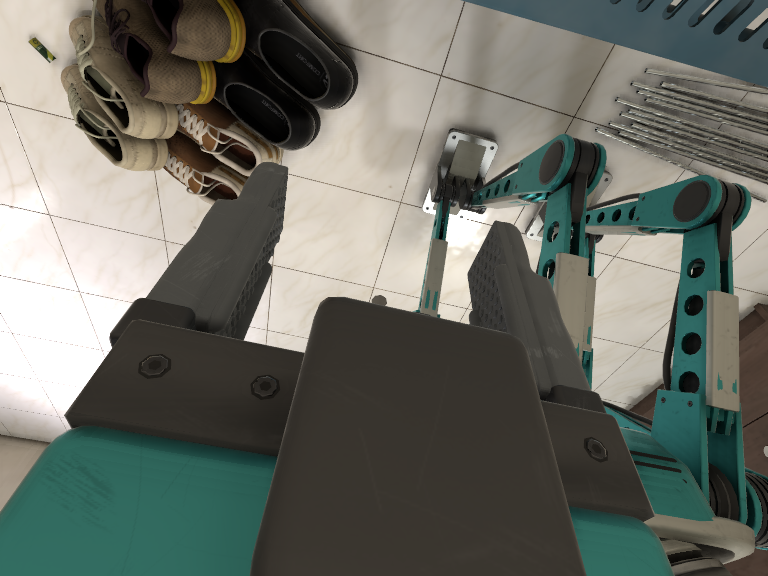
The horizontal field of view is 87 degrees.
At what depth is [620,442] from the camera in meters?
0.078

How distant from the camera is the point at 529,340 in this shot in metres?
0.108

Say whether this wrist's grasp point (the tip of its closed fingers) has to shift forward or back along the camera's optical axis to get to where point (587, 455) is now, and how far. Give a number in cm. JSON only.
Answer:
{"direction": "back", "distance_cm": 8.3}

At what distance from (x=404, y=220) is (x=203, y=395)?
1.007 metres

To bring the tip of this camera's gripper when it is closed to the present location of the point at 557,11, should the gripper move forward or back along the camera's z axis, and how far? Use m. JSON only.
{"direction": "forward", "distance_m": 0.141}

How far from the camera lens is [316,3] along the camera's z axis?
2.454 ft

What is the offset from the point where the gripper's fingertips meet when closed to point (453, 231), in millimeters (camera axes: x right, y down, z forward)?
(182, -124, 907)

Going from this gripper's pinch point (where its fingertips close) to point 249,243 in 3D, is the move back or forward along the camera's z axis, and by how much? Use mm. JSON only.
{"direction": "back", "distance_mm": 48}

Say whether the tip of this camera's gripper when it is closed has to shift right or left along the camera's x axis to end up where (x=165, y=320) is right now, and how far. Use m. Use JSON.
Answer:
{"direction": "left", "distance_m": 0.045}

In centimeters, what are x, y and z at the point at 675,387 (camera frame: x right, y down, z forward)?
(37.3, 12.7, 51.8)

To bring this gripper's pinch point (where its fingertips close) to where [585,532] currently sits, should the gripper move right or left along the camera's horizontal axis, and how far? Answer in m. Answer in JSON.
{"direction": "right", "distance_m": 0.030}

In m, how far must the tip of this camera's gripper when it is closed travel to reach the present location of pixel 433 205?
0.859

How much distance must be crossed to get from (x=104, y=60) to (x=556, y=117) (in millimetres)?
878

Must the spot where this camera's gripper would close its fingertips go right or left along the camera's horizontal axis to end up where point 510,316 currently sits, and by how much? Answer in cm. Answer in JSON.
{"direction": "right", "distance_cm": 3.5}

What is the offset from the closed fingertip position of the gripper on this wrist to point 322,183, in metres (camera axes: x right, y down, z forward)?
(-0.151, -0.232, 0.836)

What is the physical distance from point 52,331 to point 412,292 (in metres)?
1.291

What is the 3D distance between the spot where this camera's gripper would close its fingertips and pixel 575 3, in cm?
26.6

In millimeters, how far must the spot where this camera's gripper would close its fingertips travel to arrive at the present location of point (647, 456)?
438

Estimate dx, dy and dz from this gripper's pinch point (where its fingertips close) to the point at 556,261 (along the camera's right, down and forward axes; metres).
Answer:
(0.200, -0.006, 0.314)

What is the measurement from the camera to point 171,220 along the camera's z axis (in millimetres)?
1091
